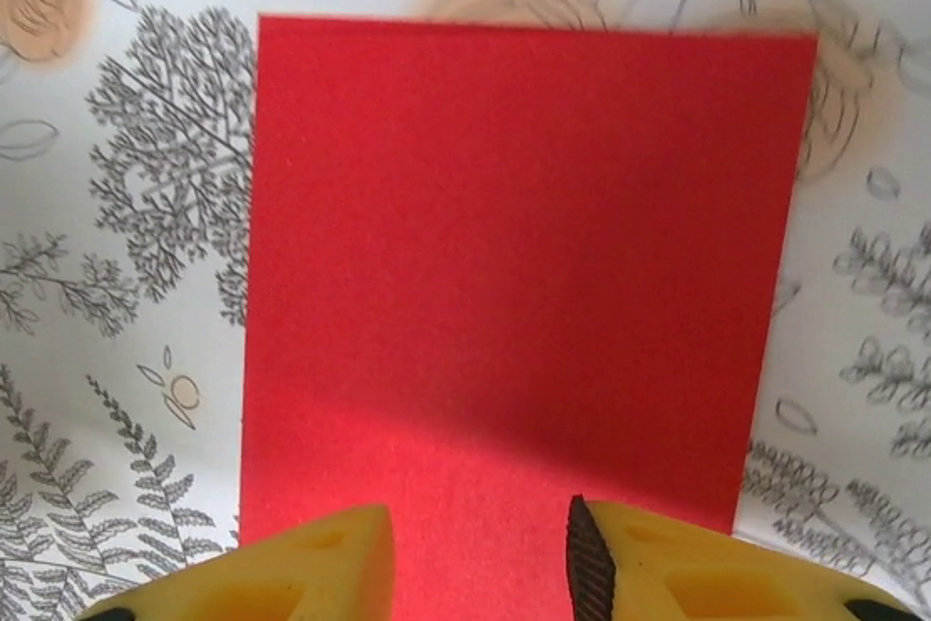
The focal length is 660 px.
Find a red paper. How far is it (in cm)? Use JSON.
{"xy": [518, 228], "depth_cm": 11.1}
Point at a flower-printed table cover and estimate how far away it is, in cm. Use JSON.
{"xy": [97, 5], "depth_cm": 13.3}
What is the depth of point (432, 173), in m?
0.114
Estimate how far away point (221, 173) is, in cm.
12.9
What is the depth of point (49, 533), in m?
0.162
